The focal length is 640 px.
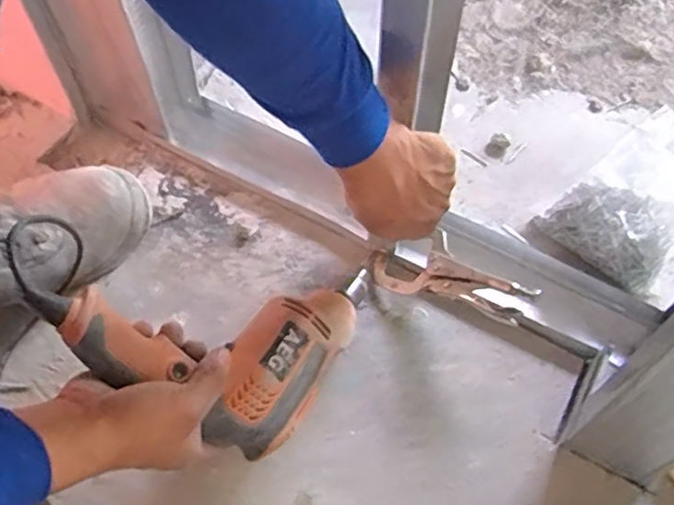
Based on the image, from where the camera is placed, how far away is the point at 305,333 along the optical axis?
1.749 feet

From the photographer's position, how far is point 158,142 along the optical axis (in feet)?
2.395

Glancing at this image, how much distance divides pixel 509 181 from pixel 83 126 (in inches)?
19.03

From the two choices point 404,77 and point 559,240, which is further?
point 559,240

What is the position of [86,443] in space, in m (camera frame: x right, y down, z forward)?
(-0.155, 0.118, 0.400)

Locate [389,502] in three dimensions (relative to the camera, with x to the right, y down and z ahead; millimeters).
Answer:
(44, 208, 536)

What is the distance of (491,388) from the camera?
586 mm

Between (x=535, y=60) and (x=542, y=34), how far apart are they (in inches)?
1.82

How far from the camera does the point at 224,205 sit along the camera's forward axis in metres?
0.691

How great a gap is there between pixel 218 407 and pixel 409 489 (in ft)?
0.598

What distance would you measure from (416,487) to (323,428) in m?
0.093

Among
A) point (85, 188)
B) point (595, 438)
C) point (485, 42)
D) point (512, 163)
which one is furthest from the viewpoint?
point (485, 42)

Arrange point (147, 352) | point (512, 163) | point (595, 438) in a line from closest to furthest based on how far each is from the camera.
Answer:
point (147, 352) → point (595, 438) → point (512, 163)

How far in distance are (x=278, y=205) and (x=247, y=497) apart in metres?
0.296

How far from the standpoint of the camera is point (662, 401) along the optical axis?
0.442 metres

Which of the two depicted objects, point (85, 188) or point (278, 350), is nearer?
point (278, 350)

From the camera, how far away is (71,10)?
0.624 m

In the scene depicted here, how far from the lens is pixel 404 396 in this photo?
58.3 cm

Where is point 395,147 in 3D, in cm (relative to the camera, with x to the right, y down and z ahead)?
(4.1, -7.4, 45.1)

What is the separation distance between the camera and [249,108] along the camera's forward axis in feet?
2.465

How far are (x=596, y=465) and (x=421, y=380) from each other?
0.165 meters

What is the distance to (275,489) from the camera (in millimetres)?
545

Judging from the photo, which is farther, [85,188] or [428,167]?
[85,188]
